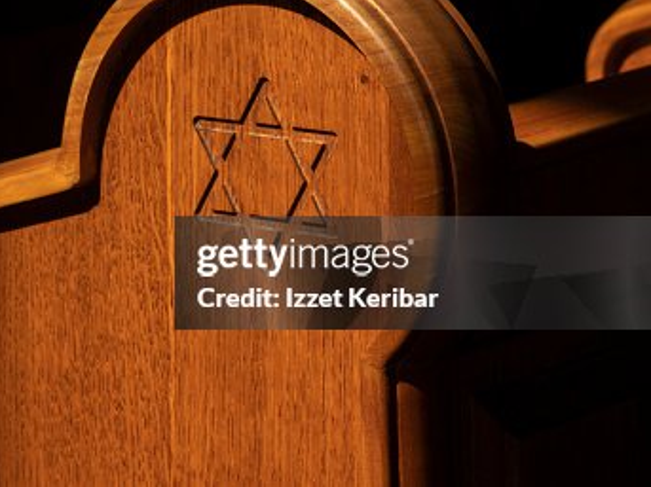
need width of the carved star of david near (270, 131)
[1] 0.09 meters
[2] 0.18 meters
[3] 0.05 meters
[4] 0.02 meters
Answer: [1]
